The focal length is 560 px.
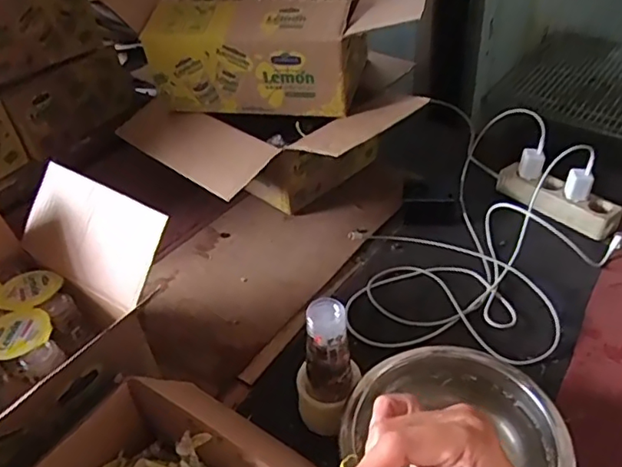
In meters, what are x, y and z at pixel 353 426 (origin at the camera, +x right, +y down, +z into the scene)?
(0.046, 0.209, 0.598)

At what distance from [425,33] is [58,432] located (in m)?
0.920

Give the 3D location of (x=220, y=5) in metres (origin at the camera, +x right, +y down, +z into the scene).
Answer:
(-0.147, -0.370, 0.933)

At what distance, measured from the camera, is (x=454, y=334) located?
73.3 cm

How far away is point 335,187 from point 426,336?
0.346 meters

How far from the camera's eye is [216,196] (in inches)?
33.61

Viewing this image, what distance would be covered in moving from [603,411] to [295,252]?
476mm

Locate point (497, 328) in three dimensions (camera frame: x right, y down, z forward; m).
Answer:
(0.247, 0.126, 0.733)

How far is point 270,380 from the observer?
70.9 centimetres

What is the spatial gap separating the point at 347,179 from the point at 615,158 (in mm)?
581

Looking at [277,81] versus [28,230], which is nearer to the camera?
[28,230]

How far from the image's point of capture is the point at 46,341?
24.80 inches

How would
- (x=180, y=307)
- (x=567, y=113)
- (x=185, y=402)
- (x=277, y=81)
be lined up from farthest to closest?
(x=567, y=113) → (x=277, y=81) → (x=180, y=307) → (x=185, y=402)

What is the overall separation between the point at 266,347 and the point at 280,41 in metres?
0.474

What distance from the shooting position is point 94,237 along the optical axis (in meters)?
0.687

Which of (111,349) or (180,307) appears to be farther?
(180,307)

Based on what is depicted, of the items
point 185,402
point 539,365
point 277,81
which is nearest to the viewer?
point 185,402

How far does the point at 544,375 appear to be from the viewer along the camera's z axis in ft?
2.256

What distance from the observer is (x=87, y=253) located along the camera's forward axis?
688 mm

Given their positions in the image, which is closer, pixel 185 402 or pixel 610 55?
pixel 185 402

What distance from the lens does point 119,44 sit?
1277mm

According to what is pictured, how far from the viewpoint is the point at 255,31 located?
0.906m

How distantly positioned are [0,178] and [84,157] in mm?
157
